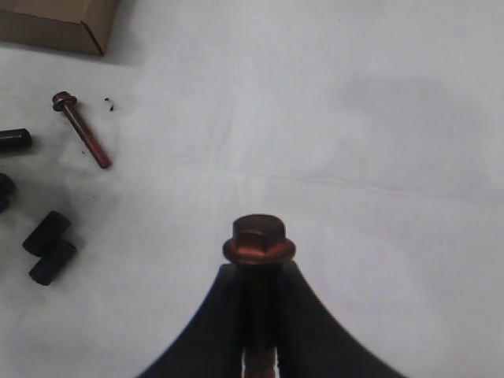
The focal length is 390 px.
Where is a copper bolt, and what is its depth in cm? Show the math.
Pixel: (64, 101)
Endpoints: (57, 94), (110, 160)
Size in pixels = sqrt((110 - 57)**2 + (160 - 94)**2) = 85 px
Real size ~ 6.8 cm
Depth = focal length * real size / size in pixels = 390 * 6.8 / 85 = 31.2 cm
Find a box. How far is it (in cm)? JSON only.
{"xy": [68, 25], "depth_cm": 29.6}
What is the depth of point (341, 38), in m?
0.354
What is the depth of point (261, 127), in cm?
33.5
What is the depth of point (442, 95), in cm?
35.1
